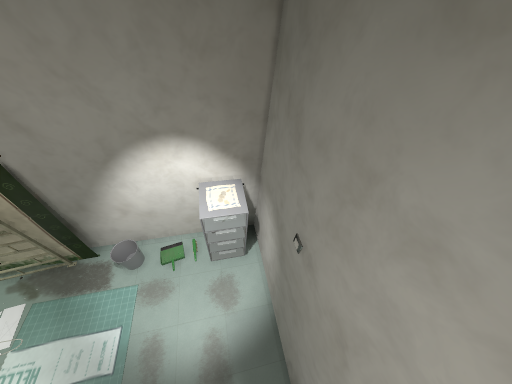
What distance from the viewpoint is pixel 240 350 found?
167.4 cm

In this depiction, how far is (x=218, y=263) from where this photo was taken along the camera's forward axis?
2147 millimetres

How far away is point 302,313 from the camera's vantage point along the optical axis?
1.135 metres

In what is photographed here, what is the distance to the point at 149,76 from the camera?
105.4 centimetres

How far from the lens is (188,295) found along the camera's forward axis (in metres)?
1.919

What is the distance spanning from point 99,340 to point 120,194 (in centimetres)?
126.4

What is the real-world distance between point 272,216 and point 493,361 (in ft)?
4.195

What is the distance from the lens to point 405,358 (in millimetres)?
475

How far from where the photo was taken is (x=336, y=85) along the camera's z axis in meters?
0.619

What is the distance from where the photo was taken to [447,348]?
0.379m

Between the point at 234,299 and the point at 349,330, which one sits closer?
the point at 349,330

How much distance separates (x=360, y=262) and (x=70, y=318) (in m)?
2.470

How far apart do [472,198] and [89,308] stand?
8.648ft

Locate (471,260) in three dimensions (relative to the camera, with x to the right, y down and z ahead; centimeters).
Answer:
(36.7, 11.7, 32.7)

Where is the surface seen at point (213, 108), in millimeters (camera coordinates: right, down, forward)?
(-279, -548, 1259)

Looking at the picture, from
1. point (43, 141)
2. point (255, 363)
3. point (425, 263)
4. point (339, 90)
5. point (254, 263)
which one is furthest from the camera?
point (254, 263)

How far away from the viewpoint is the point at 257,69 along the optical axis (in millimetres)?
1138

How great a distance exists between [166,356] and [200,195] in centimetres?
138.1

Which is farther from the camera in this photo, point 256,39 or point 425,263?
point 256,39

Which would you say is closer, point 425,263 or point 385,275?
point 425,263

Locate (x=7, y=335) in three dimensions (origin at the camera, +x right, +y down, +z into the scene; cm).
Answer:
(-209.7, 121.1, 161.9)

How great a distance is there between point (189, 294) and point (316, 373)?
1339 mm

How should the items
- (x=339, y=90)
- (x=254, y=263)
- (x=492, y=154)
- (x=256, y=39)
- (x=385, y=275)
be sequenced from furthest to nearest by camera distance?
(x=254, y=263)
(x=256, y=39)
(x=339, y=90)
(x=385, y=275)
(x=492, y=154)
